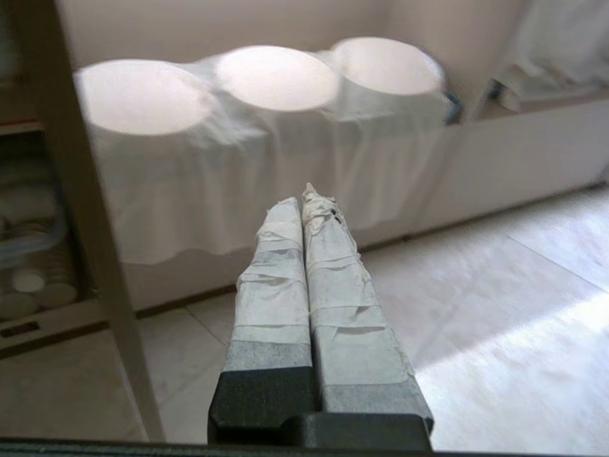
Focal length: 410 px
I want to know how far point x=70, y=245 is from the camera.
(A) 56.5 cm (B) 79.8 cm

B

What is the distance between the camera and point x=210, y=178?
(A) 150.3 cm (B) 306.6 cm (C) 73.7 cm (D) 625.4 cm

C

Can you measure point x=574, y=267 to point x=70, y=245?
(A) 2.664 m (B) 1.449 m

B

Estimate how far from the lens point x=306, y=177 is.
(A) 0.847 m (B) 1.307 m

A

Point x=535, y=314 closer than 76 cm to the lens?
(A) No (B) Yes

A

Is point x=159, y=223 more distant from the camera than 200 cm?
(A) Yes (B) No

B

